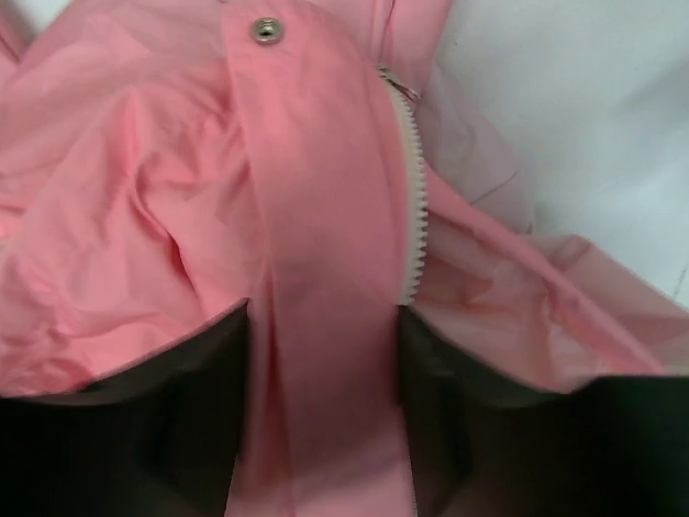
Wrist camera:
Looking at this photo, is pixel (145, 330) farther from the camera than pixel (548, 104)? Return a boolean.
False
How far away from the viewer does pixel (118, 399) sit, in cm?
6.3 centimeters.
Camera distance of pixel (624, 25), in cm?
29.2 centimeters.
